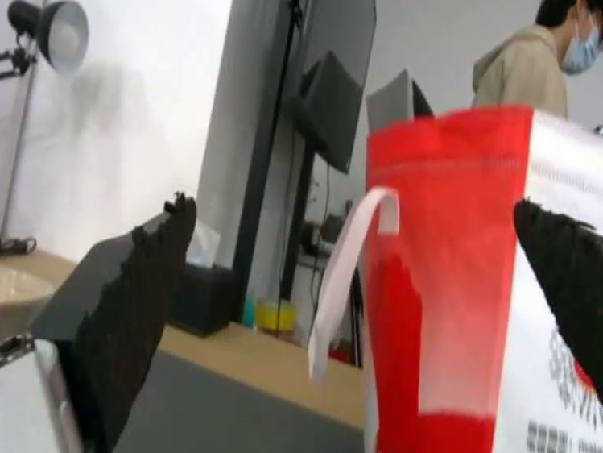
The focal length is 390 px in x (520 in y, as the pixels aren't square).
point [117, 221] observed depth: 103.9 centimetres
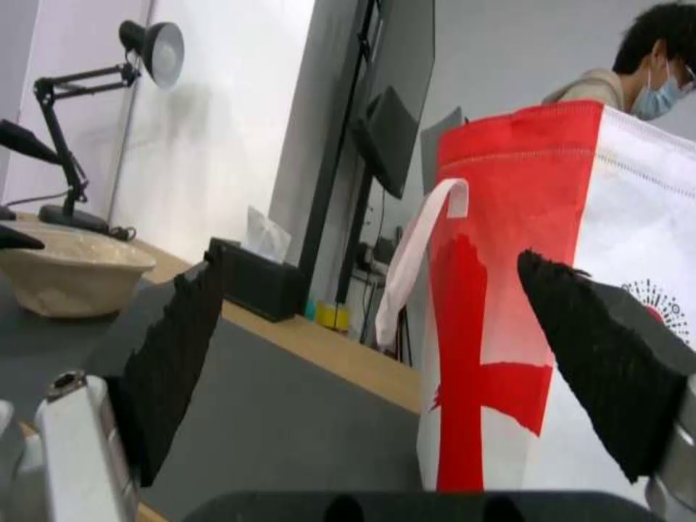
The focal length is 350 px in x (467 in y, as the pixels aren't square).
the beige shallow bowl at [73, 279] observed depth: 43.5 centimetres
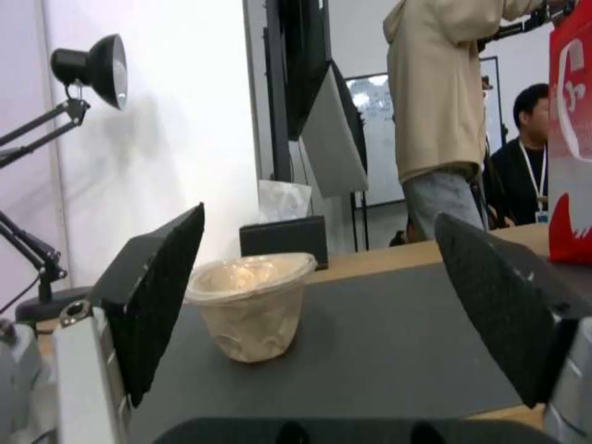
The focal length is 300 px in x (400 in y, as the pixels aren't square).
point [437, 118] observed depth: 122.9 centimetres
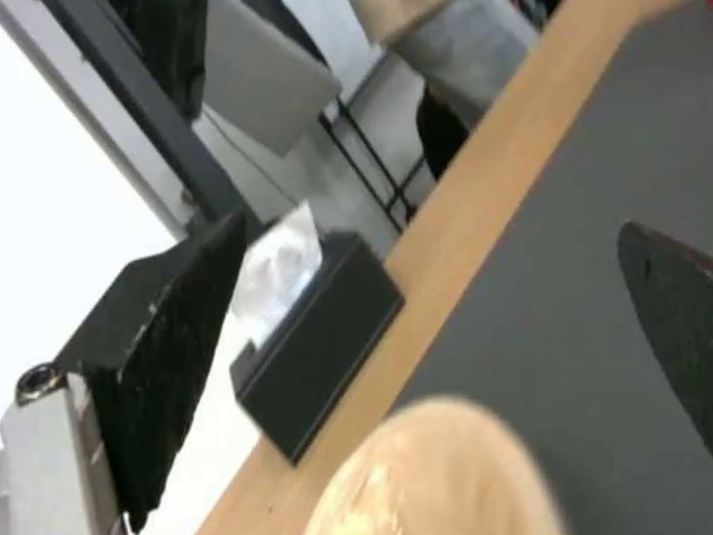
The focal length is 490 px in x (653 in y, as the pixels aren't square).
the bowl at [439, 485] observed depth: 27.1 centimetres
